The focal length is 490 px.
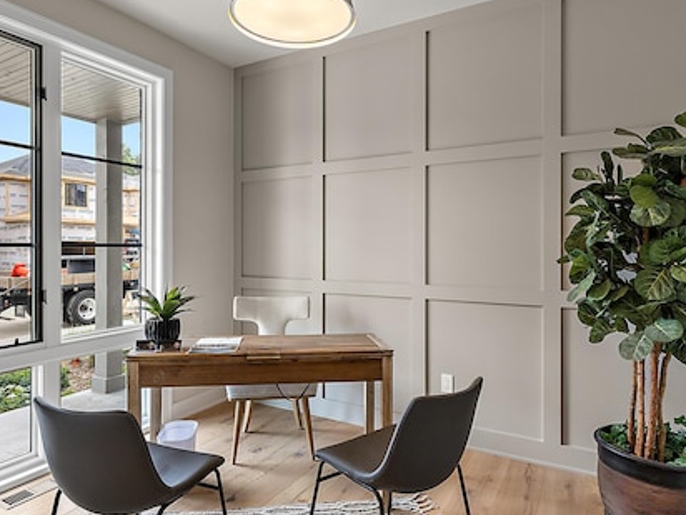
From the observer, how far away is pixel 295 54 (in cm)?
362

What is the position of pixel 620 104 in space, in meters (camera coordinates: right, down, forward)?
(1.46, -0.81, 2.63)

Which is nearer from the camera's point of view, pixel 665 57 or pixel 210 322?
pixel 665 57

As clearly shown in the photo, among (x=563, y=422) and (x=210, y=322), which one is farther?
(x=210, y=322)

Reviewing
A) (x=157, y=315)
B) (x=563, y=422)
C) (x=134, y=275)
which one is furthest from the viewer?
(x=134, y=275)

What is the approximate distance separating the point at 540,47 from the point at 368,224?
4.82ft

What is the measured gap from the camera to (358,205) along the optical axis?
3.42 meters

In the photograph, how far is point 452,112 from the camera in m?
3.08

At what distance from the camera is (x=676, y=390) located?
2.54 m

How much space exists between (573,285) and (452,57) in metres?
1.56

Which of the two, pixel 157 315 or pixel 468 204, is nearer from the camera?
pixel 157 315

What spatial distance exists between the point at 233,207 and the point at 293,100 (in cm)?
98

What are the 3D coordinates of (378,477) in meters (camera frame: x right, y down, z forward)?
(0.12, 0.74, 1.65)

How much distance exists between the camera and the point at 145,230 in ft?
11.1

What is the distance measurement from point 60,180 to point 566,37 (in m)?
2.97

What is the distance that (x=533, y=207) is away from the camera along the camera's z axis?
2.84 metres

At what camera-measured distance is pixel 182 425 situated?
2.67m

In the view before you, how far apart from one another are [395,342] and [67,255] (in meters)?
2.12

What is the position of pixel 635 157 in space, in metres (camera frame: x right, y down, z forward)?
(1.24, -0.43, 2.12)

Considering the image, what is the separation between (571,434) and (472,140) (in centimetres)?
178

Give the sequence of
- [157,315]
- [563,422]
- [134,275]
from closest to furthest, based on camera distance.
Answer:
[157,315]
[563,422]
[134,275]

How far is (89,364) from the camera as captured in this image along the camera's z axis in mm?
3008

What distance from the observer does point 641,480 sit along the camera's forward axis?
6.84ft
